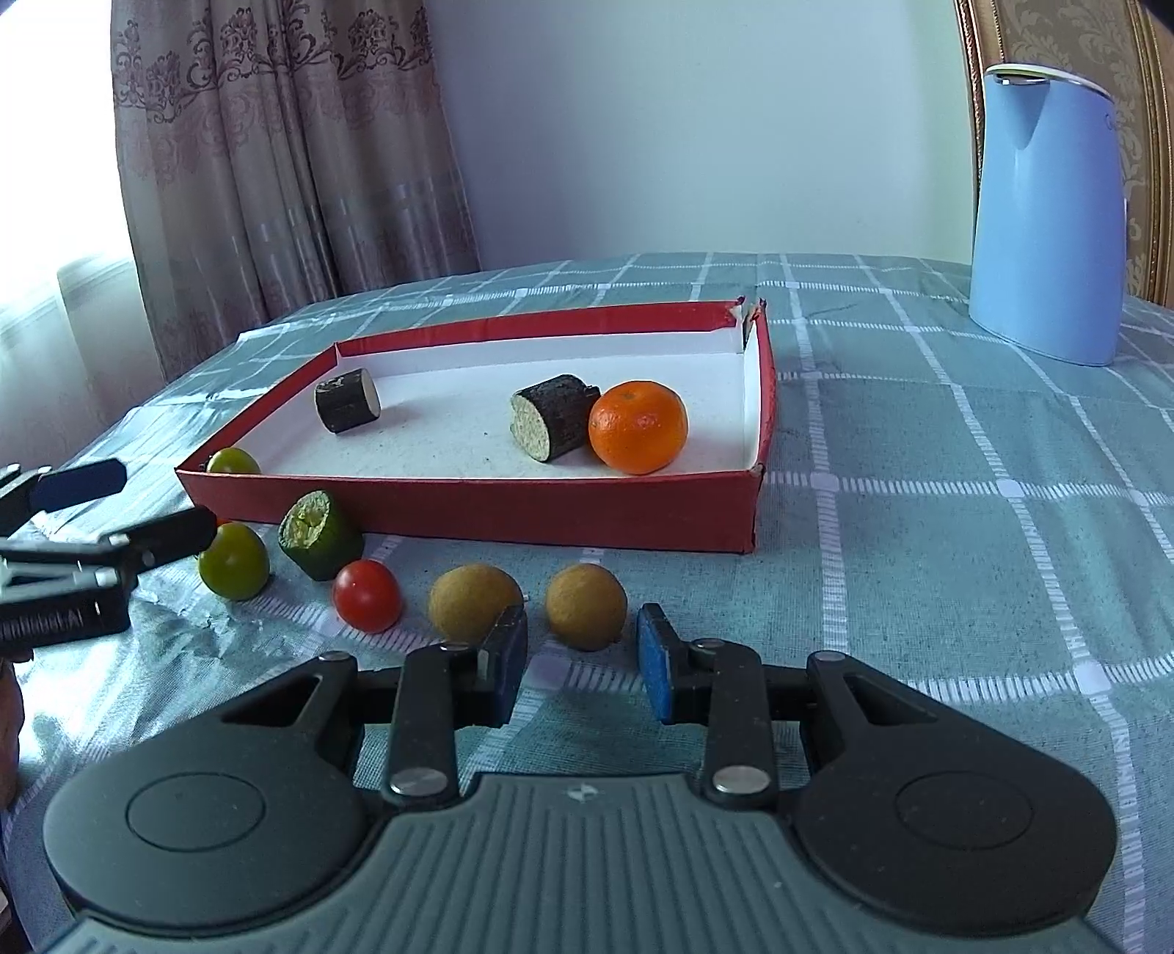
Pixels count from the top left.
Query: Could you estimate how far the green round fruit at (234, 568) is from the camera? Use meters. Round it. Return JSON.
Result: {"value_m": 0.20}
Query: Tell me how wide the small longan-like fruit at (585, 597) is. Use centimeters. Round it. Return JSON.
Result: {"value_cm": 2}
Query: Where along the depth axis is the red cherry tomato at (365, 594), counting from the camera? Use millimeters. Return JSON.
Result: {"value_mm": 180}
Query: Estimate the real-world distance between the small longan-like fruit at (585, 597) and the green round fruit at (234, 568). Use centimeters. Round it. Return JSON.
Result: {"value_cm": 16}
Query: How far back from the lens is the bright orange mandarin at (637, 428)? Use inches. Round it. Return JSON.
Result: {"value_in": 9}
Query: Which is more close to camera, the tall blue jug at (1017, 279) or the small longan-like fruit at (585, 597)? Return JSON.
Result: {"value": "small longan-like fruit"}
